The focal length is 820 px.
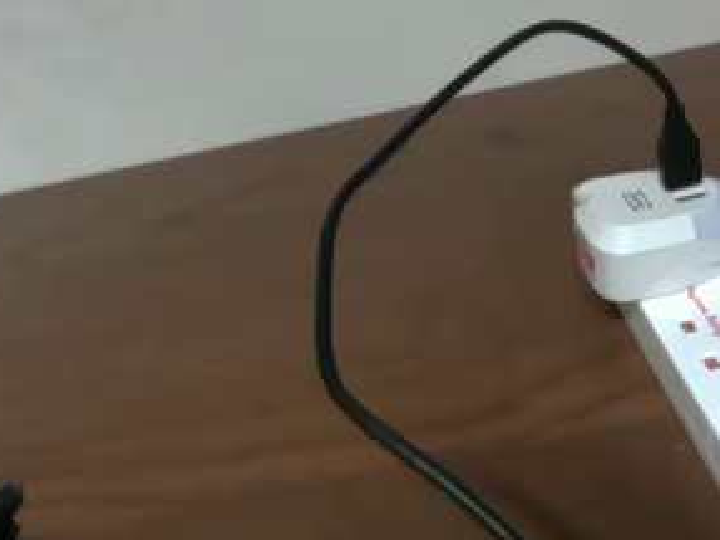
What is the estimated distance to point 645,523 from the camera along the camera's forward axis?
0.904ft

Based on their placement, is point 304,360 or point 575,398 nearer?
point 575,398

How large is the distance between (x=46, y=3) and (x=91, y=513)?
366 mm

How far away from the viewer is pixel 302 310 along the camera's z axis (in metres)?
0.423

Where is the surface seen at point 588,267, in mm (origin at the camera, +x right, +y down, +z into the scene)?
(97, -1, 340)

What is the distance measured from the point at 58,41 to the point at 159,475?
1.151ft

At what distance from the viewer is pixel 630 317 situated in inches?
13.48

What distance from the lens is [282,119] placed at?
0.602 m

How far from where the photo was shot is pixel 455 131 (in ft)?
1.816

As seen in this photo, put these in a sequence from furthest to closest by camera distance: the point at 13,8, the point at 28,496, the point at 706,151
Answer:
the point at 13,8, the point at 706,151, the point at 28,496

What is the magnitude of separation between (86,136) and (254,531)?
0.388 metres

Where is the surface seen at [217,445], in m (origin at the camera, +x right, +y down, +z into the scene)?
(-0.061, 0.075, 0.355)

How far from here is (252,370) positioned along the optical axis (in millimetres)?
392

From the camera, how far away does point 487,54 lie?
0.526 m

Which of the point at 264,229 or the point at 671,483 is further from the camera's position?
the point at 264,229

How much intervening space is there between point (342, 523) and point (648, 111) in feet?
1.148

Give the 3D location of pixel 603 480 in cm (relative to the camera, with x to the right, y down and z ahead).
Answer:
(8.9, 7.6, 29.3)

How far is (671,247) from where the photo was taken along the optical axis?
0.319 meters

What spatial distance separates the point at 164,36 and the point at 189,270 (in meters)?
0.188

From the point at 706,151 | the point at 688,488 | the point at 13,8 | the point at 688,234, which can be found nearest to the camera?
the point at 688,488

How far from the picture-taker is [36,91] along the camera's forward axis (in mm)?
586

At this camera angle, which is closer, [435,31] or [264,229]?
[264,229]

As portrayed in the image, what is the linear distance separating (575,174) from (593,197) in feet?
0.455
